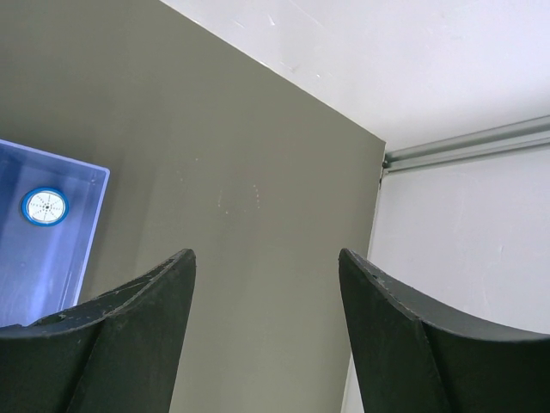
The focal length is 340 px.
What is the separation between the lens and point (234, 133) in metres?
0.395

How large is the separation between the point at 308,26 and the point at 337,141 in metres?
0.176

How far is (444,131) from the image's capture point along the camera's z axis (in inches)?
18.84

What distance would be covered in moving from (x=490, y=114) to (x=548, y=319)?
24.6cm

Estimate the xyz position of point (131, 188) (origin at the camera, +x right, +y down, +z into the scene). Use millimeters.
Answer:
(-141, -20, 329)

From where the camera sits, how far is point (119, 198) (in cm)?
32.3

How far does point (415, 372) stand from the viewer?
0.071 meters

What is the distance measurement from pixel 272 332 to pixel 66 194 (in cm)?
26.9

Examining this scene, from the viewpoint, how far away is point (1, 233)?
269 millimetres

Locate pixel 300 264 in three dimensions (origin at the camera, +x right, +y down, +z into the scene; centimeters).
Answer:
(3.3, 7.2, 43.9)

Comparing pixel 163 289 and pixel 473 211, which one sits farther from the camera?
pixel 473 211

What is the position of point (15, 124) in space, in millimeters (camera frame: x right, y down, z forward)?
(-219, -72, 280)

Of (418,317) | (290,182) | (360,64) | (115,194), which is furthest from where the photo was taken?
(290,182)

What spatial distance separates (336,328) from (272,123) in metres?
0.291

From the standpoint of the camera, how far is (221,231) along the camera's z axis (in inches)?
14.94

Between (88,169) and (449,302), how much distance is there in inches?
17.74

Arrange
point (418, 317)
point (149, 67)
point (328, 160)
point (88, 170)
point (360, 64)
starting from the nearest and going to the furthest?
point (418, 317)
point (88, 170)
point (149, 67)
point (360, 64)
point (328, 160)

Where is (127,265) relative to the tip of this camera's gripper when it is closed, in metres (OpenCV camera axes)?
(-0.138, 0.034, 0.174)

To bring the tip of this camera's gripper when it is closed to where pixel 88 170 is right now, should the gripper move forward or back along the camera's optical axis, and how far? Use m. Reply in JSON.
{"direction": "forward", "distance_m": 0.108}

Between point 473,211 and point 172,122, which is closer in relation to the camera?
point 172,122

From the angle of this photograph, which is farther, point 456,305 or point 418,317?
point 456,305

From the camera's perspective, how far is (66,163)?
245 mm

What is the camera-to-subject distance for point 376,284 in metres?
0.100

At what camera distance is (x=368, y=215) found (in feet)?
1.691

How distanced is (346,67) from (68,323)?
1.305 ft

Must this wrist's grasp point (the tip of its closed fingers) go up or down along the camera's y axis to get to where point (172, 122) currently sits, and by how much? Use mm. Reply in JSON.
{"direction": "up", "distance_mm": 112}

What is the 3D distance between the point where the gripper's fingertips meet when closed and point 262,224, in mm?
261
